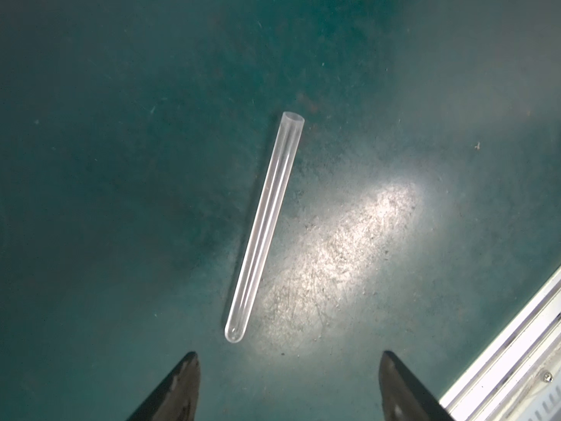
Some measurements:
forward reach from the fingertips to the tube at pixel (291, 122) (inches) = 5
